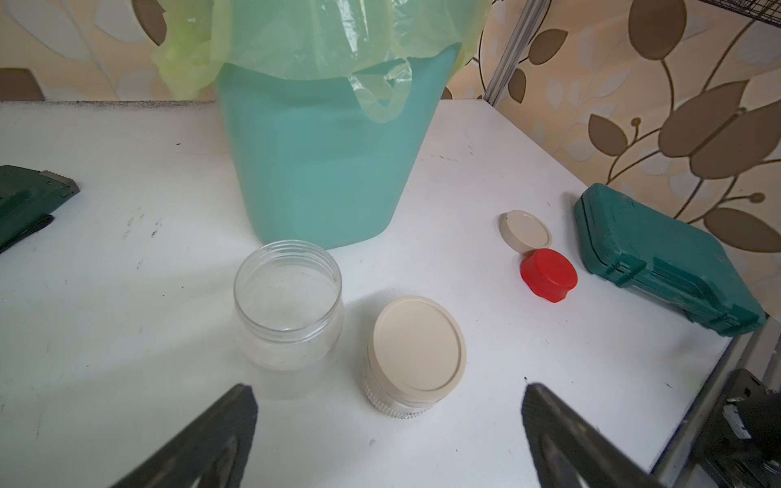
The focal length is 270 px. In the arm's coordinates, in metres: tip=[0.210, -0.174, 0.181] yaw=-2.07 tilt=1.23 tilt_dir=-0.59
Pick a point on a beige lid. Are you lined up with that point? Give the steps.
Beige lid: pixel (416, 344)
Spot straight below the gripper: (333, 461)
Error right in the picture ≈ 0.049 m
Error up in the picture ≈ 0.065 m
Picture right, in the arm's axes = (cos(yaw), sin(yaw)) = (cos(-2.07), sin(-2.07)) = (-0.479, -0.878)
Picture up, in the arm's axes = (-sin(yaw), cos(yaw)) = (0.878, -0.479)
Move = error right × picture right + error up × picture up = 0.049 × (-0.479, -0.878) + 0.065 × (0.878, -0.479) = (0.034, -0.074) m
Target = tip + move = (0.210, -0.174) + (0.034, -0.074) = (0.244, -0.248) m
Length of the move = √(0.034² + (-0.074)²) = 0.081 m
Lined up (within 0.02 m)? 0.081 ≥ 0.02, so no
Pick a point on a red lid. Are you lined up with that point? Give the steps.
Red lid: pixel (549, 275)
Spot straight below the gripper: (333, 461)
Error right in the picture ≈ 0.259 m
Error up in the picture ≈ 0.192 m
Picture right, in the arm's axes = (cos(yaw), sin(yaw)) = (cos(-2.07), sin(-2.07)) = (-0.479, -0.878)
Picture up, in the arm's axes = (-sin(yaw), cos(yaw)) = (0.878, -0.479)
Move = error right × picture right + error up × picture up = 0.259 × (-0.479, -0.878) + 0.192 × (0.878, -0.479) = (0.045, -0.319) m
Target = tip + move = (0.210, -0.174) + (0.045, -0.319) = (0.255, -0.493) m
Length of the move = √(0.045² + (-0.319)²) = 0.322 m
Lined up (within 0.02 m)? 0.322 ≥ 0.02, so no
